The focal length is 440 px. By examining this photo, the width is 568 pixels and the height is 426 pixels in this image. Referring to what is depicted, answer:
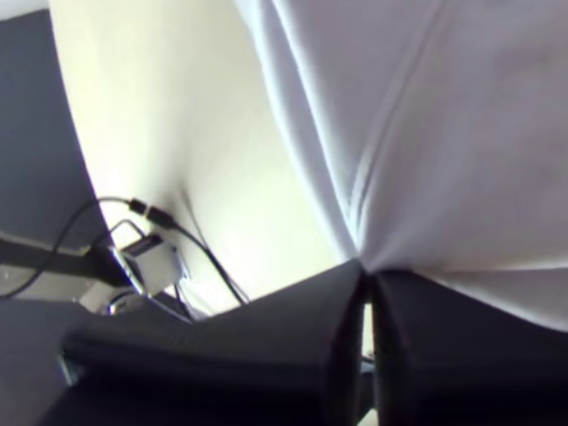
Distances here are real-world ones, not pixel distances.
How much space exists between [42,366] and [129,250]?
147.5cm

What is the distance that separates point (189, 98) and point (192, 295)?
0.31 m

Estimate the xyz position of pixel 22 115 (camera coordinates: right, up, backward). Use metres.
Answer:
(-1.061, 0.338, -1.494)

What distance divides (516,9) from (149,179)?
48.0 centimetres

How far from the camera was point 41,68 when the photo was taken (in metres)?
1.50

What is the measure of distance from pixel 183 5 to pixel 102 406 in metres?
0.36

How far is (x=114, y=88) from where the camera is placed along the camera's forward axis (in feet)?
1.70

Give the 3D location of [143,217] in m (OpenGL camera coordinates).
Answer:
(-0.188, -0.010, -0.567)

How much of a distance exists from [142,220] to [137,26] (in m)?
0.29

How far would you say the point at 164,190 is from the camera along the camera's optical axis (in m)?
0.52

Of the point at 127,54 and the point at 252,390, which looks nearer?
the point at 252,390

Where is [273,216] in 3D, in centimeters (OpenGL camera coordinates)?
(-0.9, -0.3, -36.6)

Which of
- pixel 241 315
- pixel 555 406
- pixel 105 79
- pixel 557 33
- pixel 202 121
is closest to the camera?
pixel 555 406

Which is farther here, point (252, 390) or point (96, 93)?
point (96, 93)

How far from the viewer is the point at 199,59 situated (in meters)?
0.35

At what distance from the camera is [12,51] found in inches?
55.50

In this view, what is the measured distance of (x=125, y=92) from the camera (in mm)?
495

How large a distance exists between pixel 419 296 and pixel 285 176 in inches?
10.45

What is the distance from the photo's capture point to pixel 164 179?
1.644 feet

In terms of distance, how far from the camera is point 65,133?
162.5 cm

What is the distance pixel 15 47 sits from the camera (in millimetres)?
1416

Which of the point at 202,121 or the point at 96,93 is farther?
the point at 96,93

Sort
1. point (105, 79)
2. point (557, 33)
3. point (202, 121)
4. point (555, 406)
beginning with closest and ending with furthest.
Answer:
point (555, 406)
point (557, 33)
point (202, 121)
point (105, 79)
